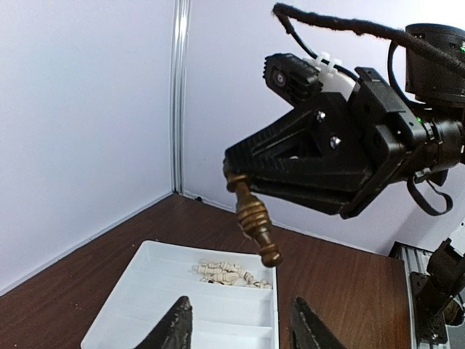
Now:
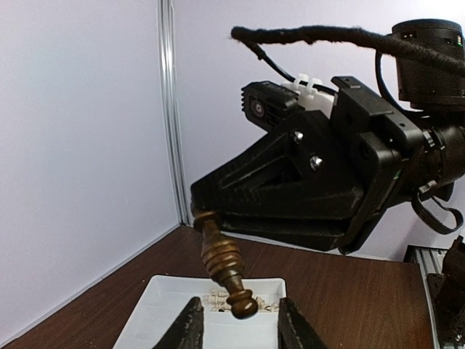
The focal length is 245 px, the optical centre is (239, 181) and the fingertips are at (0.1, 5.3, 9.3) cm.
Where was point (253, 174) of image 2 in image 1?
[278, 143]
